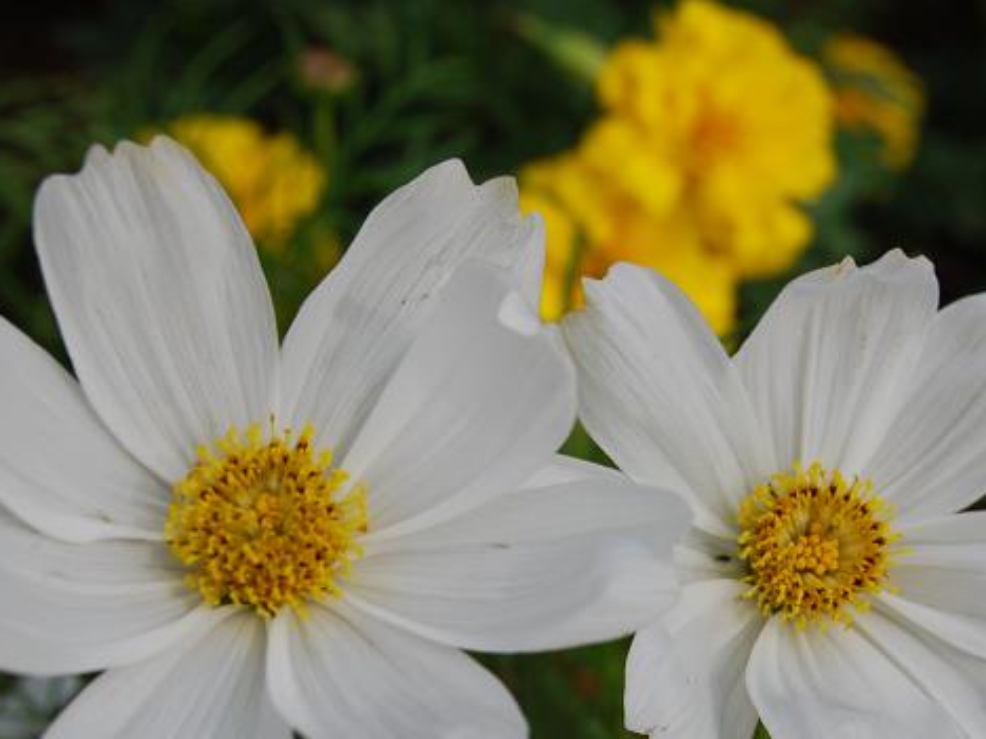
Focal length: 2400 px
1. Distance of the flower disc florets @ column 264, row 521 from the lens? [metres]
0.210m
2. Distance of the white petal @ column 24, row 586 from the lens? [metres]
0.199m
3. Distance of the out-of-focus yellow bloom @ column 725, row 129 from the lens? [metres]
0.354m
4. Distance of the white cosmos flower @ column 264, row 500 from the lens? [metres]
0.212m
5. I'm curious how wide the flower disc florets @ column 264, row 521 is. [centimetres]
1.7cm
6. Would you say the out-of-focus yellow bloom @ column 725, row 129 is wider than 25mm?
yes
